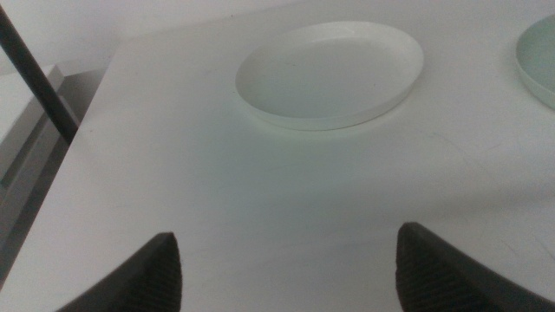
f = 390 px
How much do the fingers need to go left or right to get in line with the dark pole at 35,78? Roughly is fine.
Left 0.24m.
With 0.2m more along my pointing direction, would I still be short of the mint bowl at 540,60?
Yes.
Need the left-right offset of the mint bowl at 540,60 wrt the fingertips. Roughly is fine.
Right 0.24m.
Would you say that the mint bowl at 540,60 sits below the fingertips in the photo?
No.
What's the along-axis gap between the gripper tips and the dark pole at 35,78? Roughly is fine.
About 0.28m.
